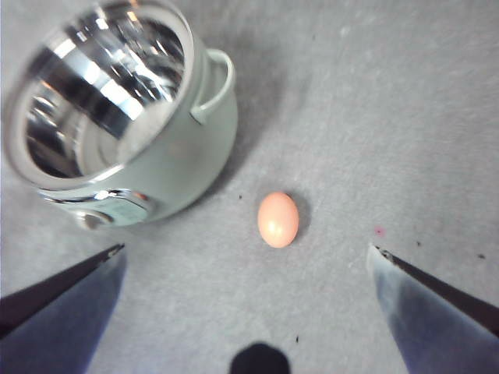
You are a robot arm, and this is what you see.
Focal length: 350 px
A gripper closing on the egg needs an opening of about 4cm.
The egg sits 35cm from the camera.
